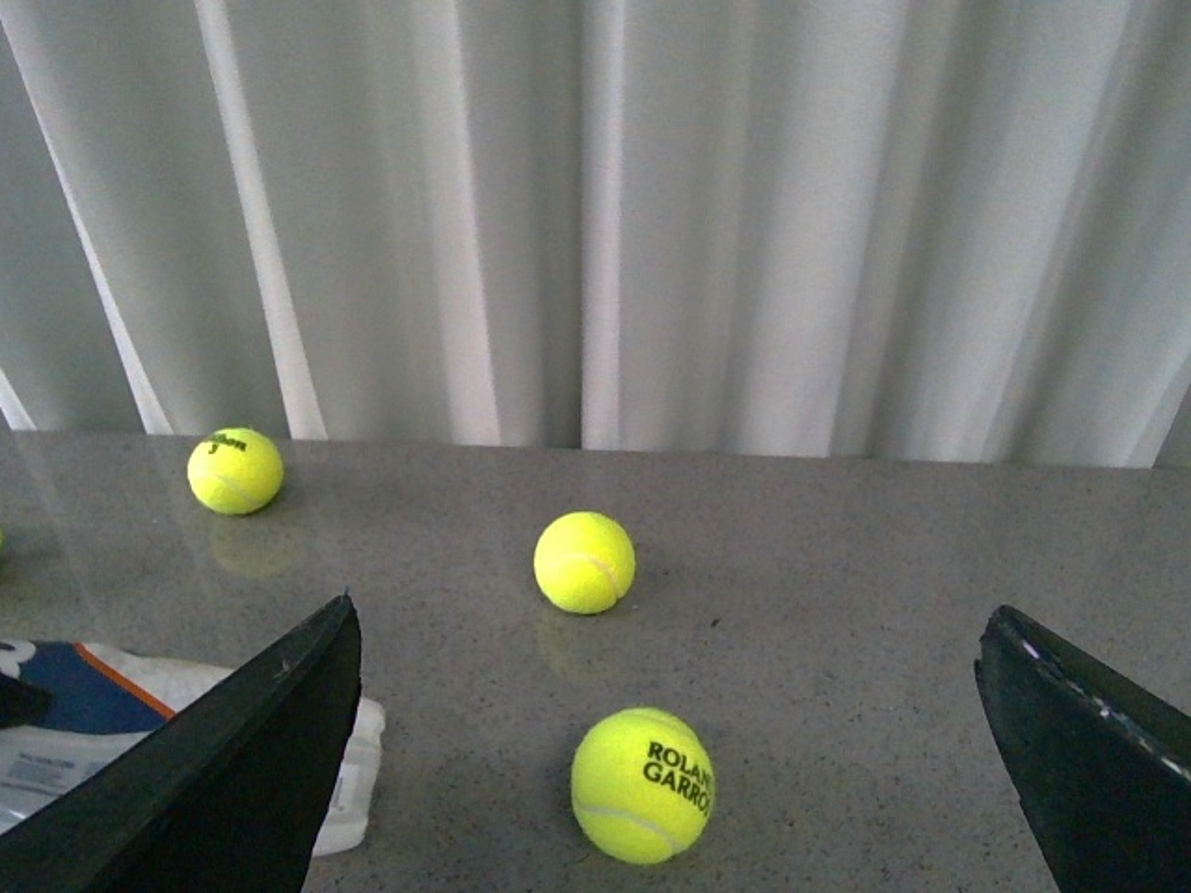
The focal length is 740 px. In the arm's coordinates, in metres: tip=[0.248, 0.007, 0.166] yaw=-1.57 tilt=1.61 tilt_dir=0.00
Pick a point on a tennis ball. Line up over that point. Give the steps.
Tennis ball: at (642, 780)
Spot straight below the gripper: below the image
Gap right in the image ~ 0.007 m
Gap up in the image ~ 0.147 m
Image right, in the arm's axes = (cos(yaw), sin(yaw)) = (cos(-1.57), sin(-1.57)) = (0.001, -1.000)
Image up, in the arm's axes = (-sin(yaw), cos(yaw)) = (1.000, 0.001)
Move = gap right * image right + gap up * image up = 0.007 * (0.001, -1.000) + 0.147 * (1.000, 0.001) = (0.147, -0.007) m
New position = tip + move = (0.248, 0.007) + (0.147, -0.007) = (0.395, 0.000) m
Length of the move = sqrt(0.147**2 + (-0.007)**2) = 0.147 m
Lined up before moving (within 0.02 m)? 0.147 >= 0.02, so no
